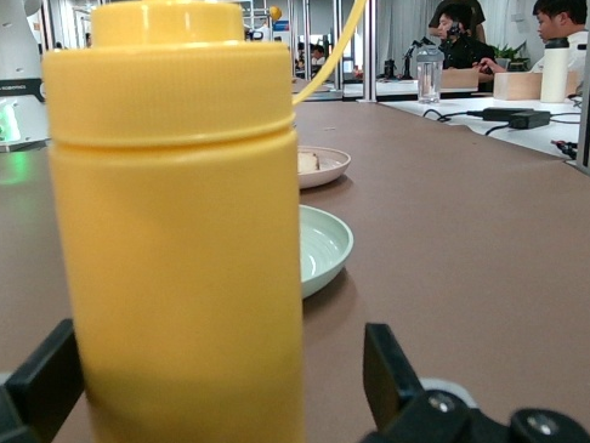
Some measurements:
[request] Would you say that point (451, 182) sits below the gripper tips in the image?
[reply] no
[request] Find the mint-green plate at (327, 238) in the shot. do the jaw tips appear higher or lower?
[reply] lower
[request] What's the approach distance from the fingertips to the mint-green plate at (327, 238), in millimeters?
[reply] 219 mm
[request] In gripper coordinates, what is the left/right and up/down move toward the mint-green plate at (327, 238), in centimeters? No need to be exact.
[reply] right by 7 cm and down by 3 cm
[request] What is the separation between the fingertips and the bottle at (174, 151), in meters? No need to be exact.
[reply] 0.09 m
